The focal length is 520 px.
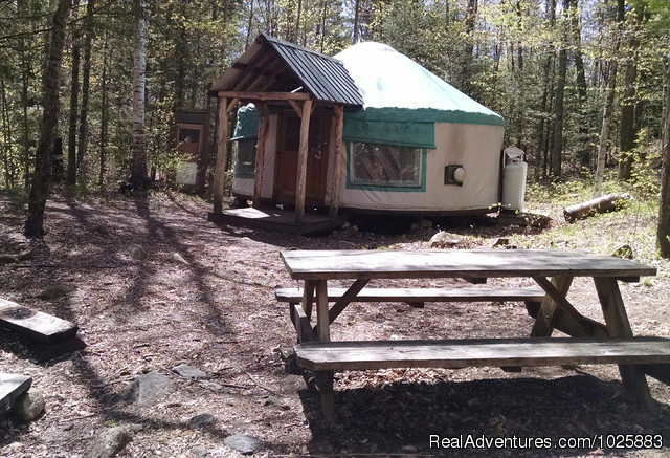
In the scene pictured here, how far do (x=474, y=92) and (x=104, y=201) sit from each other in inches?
488

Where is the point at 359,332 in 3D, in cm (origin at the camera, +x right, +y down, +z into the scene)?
(18, 74, 371)

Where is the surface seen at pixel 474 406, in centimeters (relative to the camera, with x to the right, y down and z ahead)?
(70, 88, 260)

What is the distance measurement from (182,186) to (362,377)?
36.6ft

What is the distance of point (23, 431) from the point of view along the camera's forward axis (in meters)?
2.25

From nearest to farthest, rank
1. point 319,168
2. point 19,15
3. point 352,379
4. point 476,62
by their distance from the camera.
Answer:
point 352,379 < point 19,15 < point 319,168 < point 476,62

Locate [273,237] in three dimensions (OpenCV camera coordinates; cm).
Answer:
(-91, 12, 771)

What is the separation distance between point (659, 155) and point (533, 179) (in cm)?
1024

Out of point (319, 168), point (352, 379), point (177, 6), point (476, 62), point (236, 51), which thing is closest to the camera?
point (352, 379)

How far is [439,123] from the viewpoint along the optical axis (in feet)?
29.5

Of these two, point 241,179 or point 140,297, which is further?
point 241,179

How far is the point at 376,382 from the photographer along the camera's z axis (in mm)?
2893

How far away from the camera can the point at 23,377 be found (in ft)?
7.68

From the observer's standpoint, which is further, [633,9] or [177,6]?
[177,6]

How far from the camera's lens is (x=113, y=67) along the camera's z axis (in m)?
12.8

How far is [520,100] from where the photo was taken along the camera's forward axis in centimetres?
1742

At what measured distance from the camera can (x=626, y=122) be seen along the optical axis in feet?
42.7

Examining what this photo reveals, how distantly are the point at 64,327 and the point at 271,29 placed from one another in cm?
2548

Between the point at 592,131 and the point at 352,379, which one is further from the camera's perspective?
the point at 592,131

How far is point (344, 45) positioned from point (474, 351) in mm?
24549

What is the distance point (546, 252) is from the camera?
3244 millimetres

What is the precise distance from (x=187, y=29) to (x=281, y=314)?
43.9 ft

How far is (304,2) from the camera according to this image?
2538 cm
